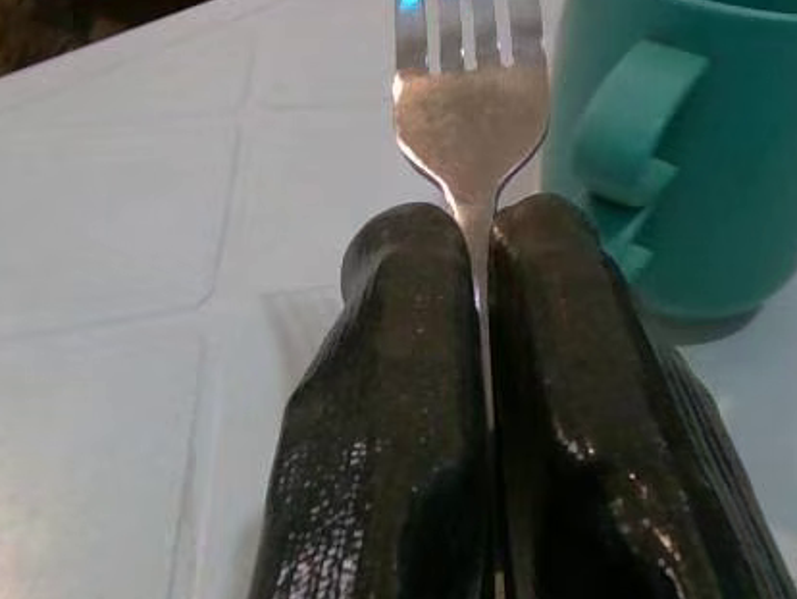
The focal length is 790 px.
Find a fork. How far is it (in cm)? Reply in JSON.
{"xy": [470, 110], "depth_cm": 11.9}
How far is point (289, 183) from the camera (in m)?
0.26
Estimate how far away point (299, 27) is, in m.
0.37
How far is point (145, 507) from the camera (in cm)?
15.7
